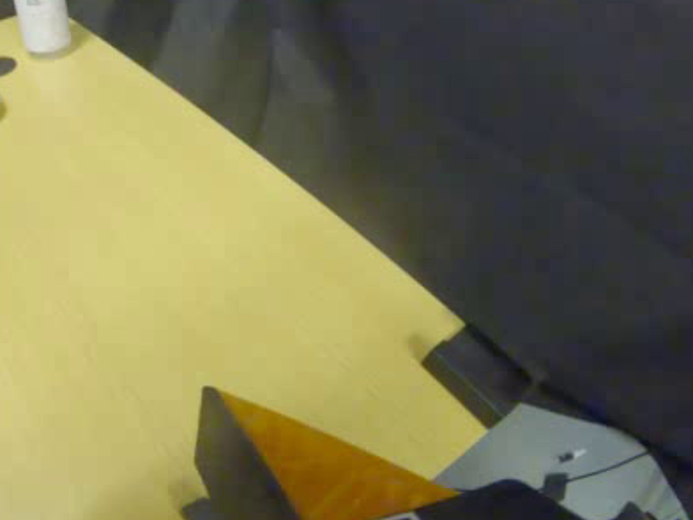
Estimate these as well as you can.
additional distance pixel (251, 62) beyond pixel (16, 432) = 64.0 centimeters.
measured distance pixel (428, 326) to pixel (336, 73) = 59.8 centimeters.
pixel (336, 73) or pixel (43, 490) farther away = Pixel (336, 73).
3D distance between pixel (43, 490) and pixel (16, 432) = 4.5 centimeters.
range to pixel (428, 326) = 38.2 centimeters.
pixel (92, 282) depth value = 35.6 centimeters.
